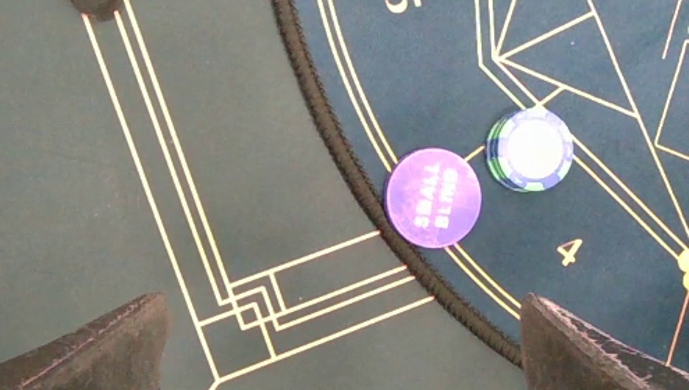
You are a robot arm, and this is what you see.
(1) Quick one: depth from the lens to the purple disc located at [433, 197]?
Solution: 28.3 cm
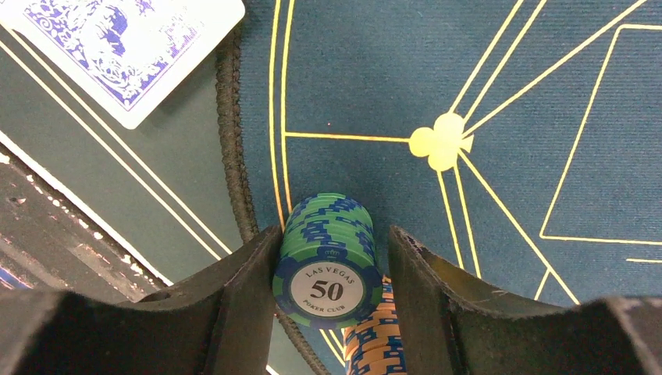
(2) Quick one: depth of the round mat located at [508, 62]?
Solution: 12.3 cm
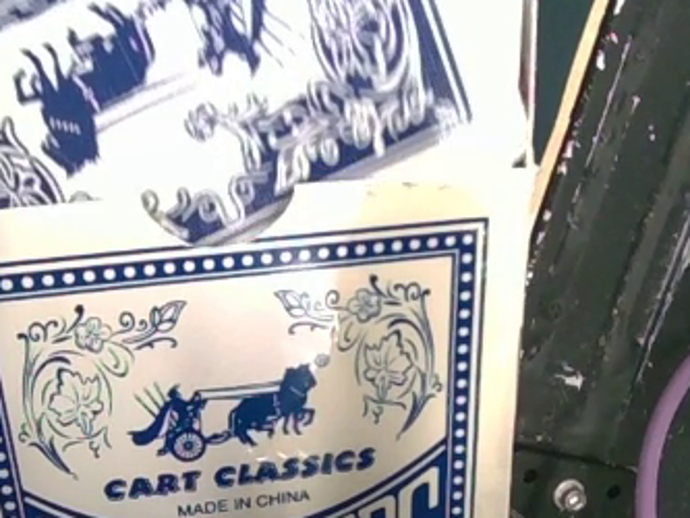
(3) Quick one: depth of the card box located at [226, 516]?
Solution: 9.5 cm
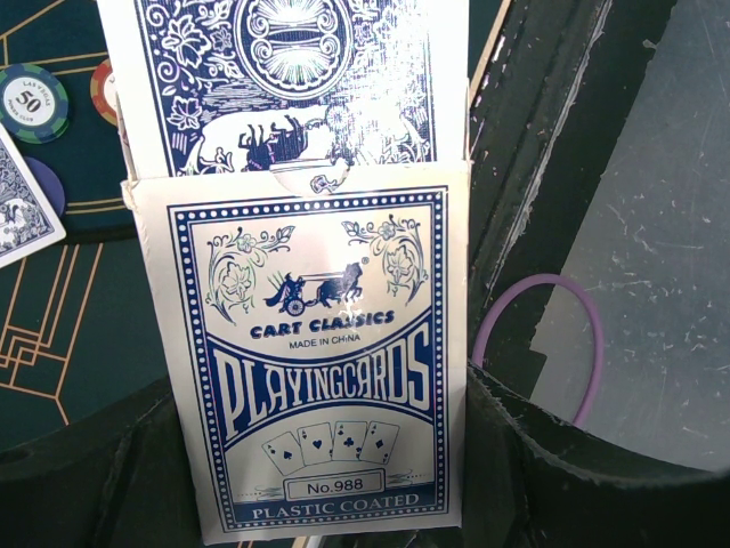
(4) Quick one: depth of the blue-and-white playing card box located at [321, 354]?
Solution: 10.1 cm
